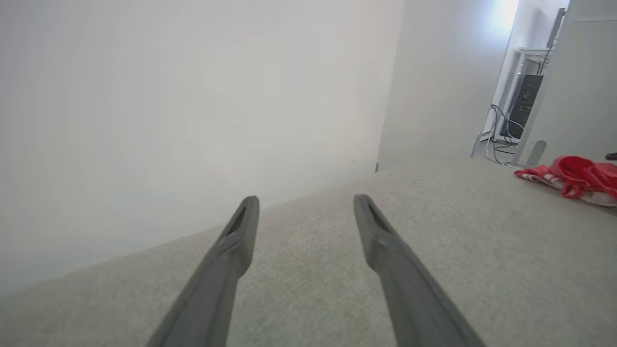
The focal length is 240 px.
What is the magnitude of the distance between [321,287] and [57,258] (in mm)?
343

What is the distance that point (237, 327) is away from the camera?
0.143 metres

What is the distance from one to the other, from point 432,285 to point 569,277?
212mm

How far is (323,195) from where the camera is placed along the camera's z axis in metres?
0.299

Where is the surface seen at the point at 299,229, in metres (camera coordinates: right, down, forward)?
(-0.007, 0.064, 0.234)

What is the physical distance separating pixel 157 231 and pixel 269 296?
27.3 centimetres

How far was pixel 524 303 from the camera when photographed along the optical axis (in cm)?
15.3

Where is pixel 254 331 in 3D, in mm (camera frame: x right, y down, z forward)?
(-31, 100, 141)

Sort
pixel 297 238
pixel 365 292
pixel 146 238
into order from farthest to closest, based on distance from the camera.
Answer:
pixel 146 238, pixel 297 238, pixel 365 292

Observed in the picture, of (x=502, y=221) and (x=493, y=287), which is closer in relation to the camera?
(x=493, y=287)

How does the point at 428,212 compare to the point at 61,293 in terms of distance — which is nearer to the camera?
the point at 61,293

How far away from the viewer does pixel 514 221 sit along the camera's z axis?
0.241 metres

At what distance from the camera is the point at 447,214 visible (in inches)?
9.97

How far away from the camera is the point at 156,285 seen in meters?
0.176

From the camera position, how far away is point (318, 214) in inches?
10.24

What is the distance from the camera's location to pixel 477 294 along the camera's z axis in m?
0.160

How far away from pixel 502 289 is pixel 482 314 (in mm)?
33

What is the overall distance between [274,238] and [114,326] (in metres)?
0.126

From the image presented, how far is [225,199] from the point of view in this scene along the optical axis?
40.5 centimetres

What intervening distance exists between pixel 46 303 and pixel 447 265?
30.4 centimetres

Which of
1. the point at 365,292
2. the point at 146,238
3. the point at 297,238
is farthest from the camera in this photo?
the point at 146,238

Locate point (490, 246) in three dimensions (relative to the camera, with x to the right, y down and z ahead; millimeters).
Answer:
(162, 73, 205)
